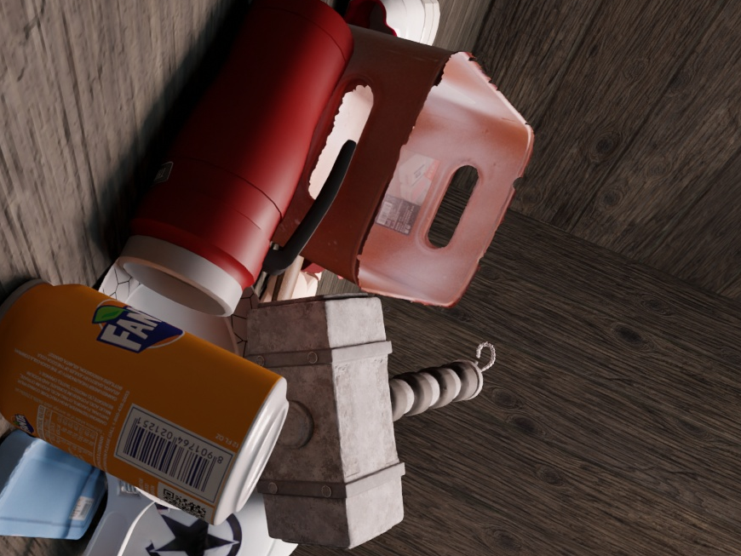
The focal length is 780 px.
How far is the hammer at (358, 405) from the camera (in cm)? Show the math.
Edge pixels: (359, 293), (359, 545)
Actual span parallel to the image plane ≈ 21.5 cm
Span in the image = 545 - 293 = 252 px
Distance = focal length * actual span / span in the image = 780 * 21.5 / 252 = 66.5 cm
